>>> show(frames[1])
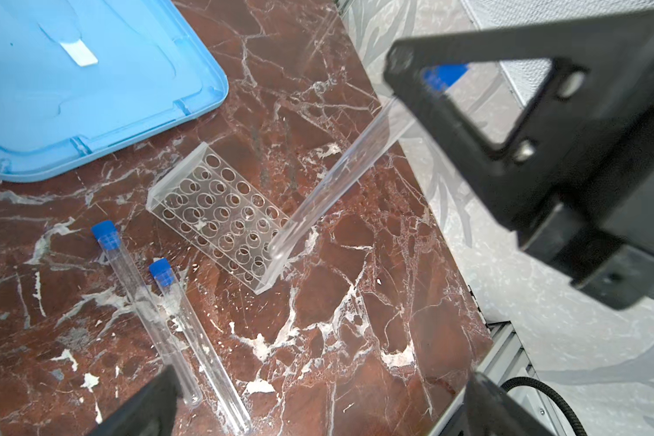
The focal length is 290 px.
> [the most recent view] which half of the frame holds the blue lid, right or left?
Left
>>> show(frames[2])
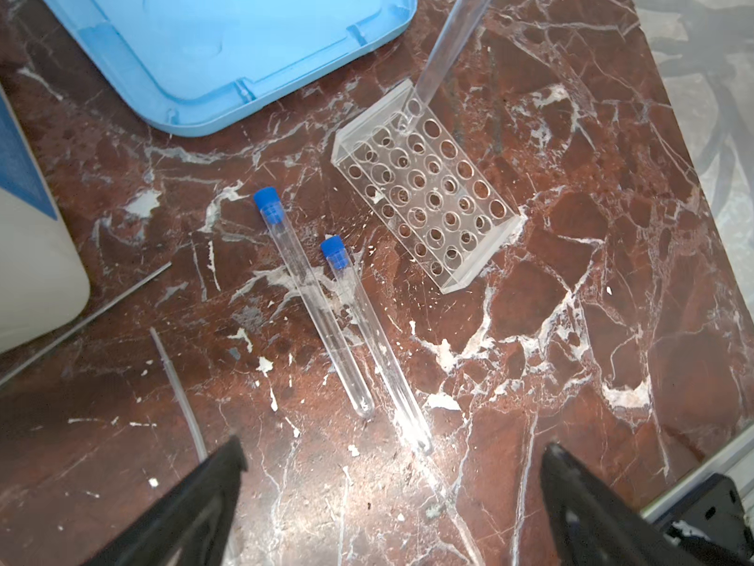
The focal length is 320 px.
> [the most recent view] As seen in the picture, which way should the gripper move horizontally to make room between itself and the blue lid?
Right
